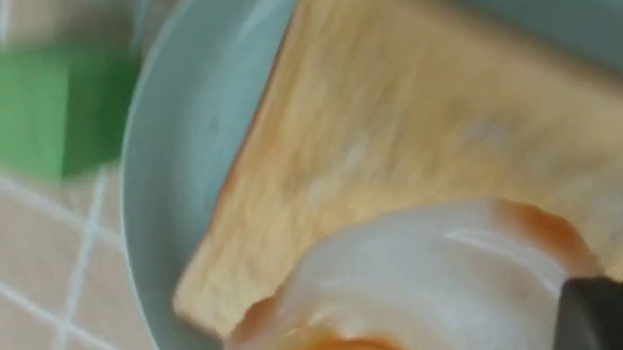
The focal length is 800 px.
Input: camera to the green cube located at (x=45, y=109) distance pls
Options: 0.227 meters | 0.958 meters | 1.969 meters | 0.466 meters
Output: 0.227 meters
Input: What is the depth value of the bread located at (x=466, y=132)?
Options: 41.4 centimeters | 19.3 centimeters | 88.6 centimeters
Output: 19.3 centimeters
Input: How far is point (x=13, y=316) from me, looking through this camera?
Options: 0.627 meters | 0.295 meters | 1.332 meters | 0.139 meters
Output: 0.295 meters
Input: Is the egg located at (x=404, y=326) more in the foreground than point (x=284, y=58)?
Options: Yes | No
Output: Yes
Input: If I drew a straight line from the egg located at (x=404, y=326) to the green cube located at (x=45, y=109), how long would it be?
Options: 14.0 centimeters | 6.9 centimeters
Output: 14.0 centimeters
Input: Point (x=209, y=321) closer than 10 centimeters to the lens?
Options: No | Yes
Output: No
